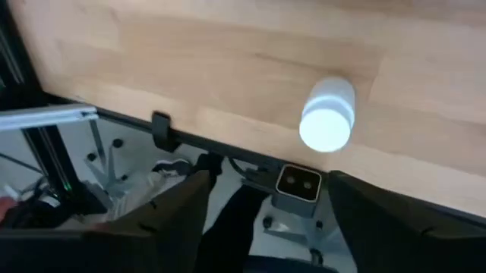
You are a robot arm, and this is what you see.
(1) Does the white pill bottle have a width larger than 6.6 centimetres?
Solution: no
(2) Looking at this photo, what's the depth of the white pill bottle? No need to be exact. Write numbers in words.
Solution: seventeen centimetres
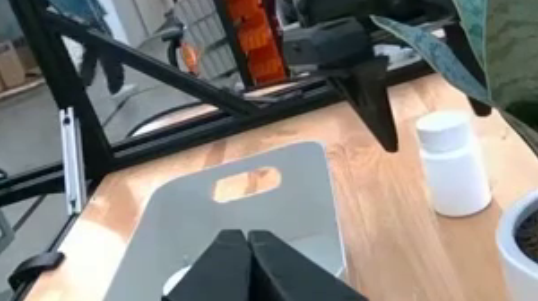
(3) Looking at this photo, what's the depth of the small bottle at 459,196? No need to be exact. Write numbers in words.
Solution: forty-one centimetres
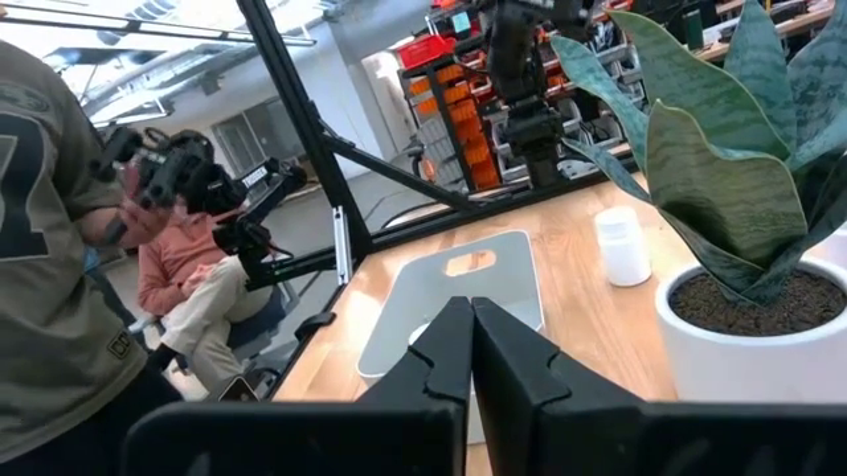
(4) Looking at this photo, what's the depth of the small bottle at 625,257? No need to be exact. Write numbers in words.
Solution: forty-one centimetres
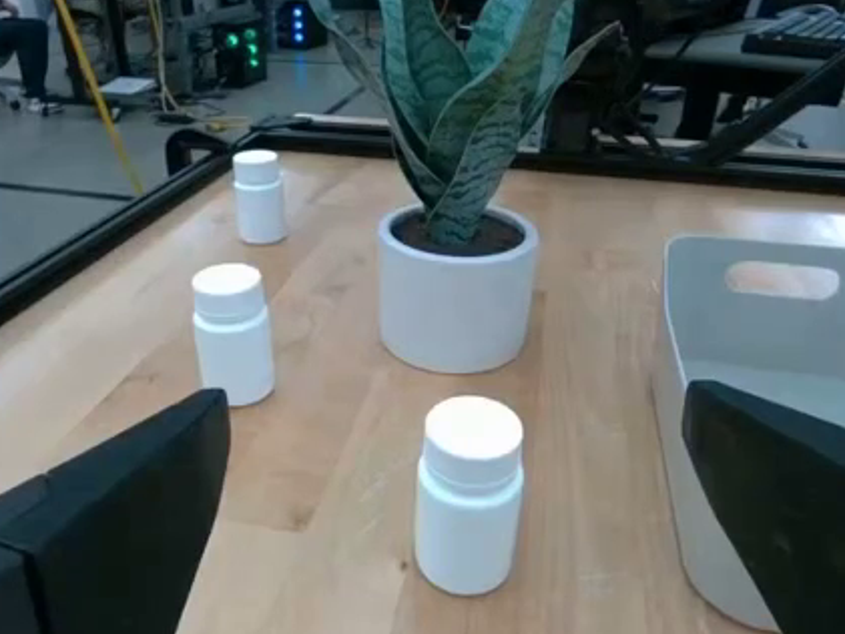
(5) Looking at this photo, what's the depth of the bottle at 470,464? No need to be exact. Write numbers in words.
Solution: twenty-three centimetres
